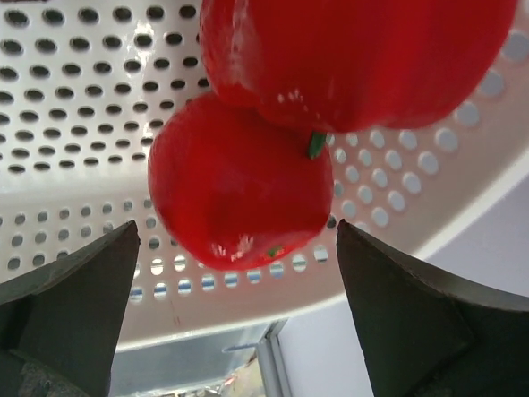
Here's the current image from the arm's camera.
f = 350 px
Taken left-right from the claw, the basket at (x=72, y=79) is located 6.7 centimeters left.
The Euclidean distance from the gripper fingertips to the glossy red round fruit at (x=239, y=194) is 3.4 centimeters.
The axial distance from the jaws to the basket is 4.5 centimeters.
